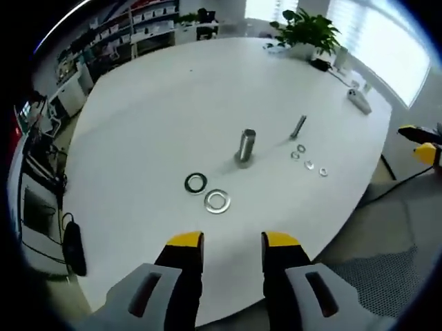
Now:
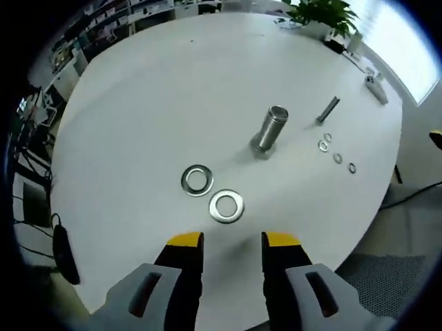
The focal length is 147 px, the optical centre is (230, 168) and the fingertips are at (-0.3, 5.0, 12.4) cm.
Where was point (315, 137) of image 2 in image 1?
[288, 149]
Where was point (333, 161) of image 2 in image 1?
[305, 168]
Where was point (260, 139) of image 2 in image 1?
[240, 153]
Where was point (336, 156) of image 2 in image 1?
[308, 164]
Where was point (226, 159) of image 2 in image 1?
[217, 167]
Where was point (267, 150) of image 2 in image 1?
[246, 161]
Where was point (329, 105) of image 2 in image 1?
[299, 123]
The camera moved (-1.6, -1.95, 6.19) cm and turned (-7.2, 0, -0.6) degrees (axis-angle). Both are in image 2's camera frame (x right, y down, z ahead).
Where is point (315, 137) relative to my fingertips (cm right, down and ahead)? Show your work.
In image 1: (288, 149)
Lens distortion: too large to triangulate
Estimated depth: about 18.7 cm
Right of the camera: about 12.5 cm
Down from the camera: about -4.6 cm
From the fingertips = (right, down, depth) - fingertips = (12.5, -4.6, 18.7) - (-0.3, 5.0, 12.4) = (12.8, -9.6, 6.3) cm
Between the fingers? no
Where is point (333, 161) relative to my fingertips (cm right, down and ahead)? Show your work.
In image 1: (305, 168)
Lens distortion: too large to triangulate
Estimated depth: about 17.5 cm
Right of the camera: about 15.1 cm
Down from the camera: about -1.0 cm
From the fingertips = (right, down, depth) - fingertips = (15.1, -1.0, 17.5) - (-0.3, 5.0, 12.4) = (15.4, -6.0, 5.1) cm
Between the fingers? no
